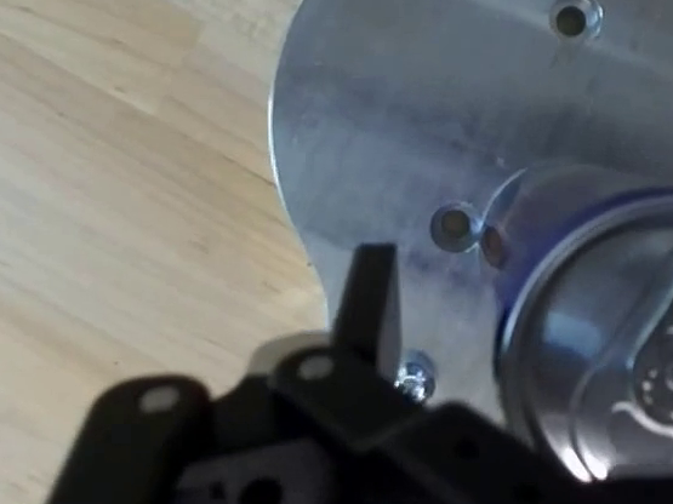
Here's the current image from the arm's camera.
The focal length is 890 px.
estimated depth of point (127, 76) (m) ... 0.284
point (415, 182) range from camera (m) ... 0.256
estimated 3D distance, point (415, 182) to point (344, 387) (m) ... 0.148
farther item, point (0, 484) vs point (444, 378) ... point (0, 484)
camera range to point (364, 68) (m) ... 0.254
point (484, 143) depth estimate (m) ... 0.253
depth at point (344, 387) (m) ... 0.115
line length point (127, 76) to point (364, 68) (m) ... 0.077
